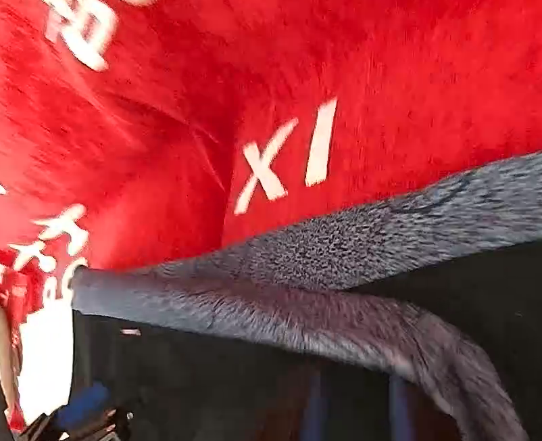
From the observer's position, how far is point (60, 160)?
364 millimetres

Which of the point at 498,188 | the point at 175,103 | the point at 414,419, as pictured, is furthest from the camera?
the point at 175,103

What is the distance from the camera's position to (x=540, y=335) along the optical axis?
0.108m

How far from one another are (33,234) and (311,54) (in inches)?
22.78

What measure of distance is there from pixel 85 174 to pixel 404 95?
323 mm

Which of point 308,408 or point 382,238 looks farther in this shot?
point 382,238

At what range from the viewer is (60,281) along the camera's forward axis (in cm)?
63.5

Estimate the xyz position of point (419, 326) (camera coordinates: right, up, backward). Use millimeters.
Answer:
(49, -35, -130)

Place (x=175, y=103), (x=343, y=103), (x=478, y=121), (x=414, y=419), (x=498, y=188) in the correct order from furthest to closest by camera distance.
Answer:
(x=175, y=103)
(x=343, y=103)
(x=478, y=121)
(x=498, y=188)
(x=414, y=419)

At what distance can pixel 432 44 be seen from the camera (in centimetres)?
17.7

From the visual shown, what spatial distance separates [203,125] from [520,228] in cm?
23.3

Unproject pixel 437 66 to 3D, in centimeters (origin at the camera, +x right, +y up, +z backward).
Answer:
(7.3, 7.4, -17.4)

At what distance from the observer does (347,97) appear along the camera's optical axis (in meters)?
0.215

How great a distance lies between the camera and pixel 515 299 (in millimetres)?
118

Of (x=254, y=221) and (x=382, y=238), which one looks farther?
(x=254, y=221)

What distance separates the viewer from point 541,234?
115 mm

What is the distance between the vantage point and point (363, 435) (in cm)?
13.9

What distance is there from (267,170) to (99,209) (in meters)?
0.307

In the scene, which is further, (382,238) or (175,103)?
(175,103)

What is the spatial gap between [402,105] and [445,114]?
25 mm

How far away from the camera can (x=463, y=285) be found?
0.438 feet

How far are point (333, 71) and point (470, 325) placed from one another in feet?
0.506

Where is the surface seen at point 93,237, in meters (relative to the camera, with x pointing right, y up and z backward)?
(-0.230, -0.016, -0.506)
